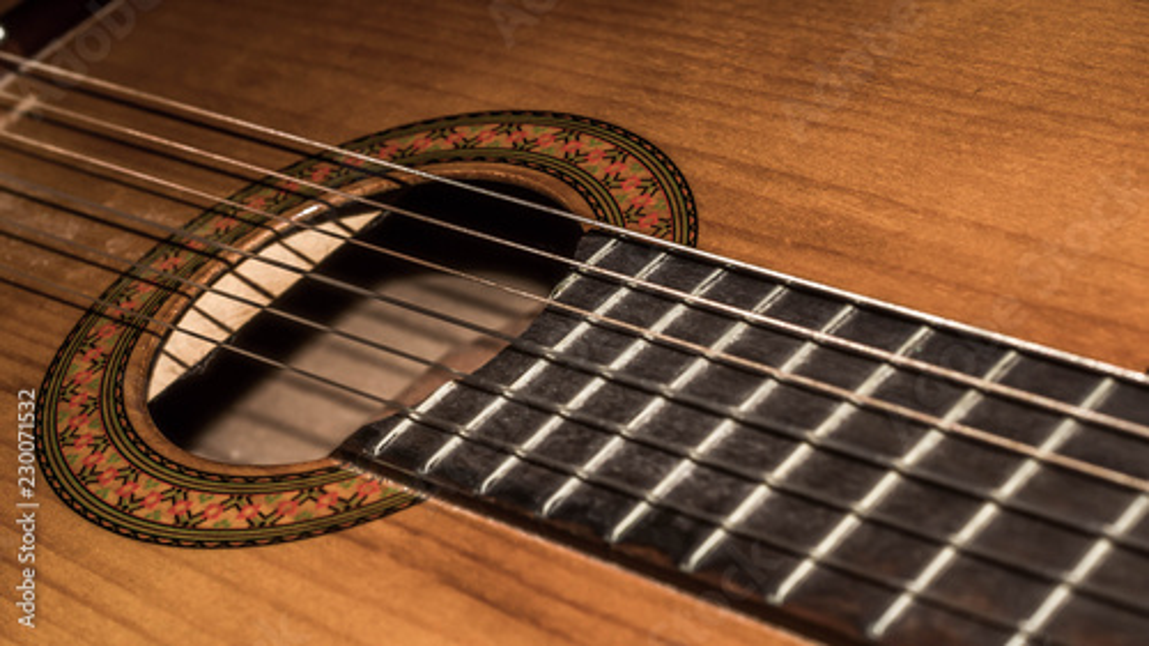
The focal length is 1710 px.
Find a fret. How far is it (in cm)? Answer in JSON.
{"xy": [752, 403], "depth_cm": 28.1}
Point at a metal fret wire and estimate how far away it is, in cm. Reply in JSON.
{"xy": [874, 490], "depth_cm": 26.5}
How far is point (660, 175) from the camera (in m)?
0.321
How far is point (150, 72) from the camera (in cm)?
39.8
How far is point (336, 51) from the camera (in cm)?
38.4
